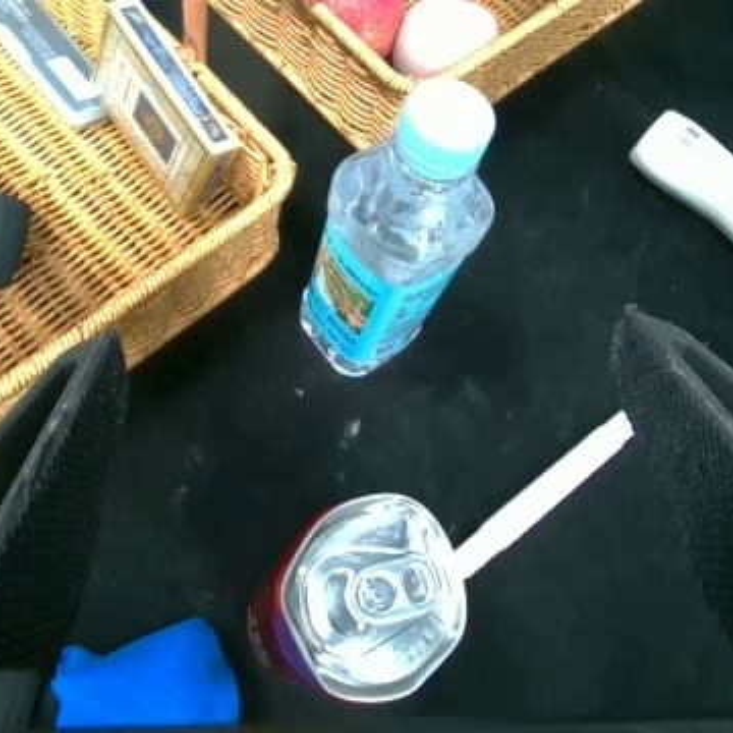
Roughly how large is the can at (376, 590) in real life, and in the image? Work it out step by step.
True size ≈ 5.7 cm
Edges: (308, 683), (433, 516)
Apparent size = √((433 − 308)² + (683 − 516)²) = 209 px
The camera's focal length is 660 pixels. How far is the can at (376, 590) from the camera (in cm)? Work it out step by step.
Depth = focal length × true size / apparent size = 660 × 5.7 / 209 = 18.0 cm
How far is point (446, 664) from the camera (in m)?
0.32
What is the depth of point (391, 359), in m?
0.38
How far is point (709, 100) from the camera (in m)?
0.50
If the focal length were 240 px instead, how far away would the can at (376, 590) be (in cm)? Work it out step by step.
Depth = focal length × true size / apparent size = 240 × 5.7 / 209 = 6.5 cm
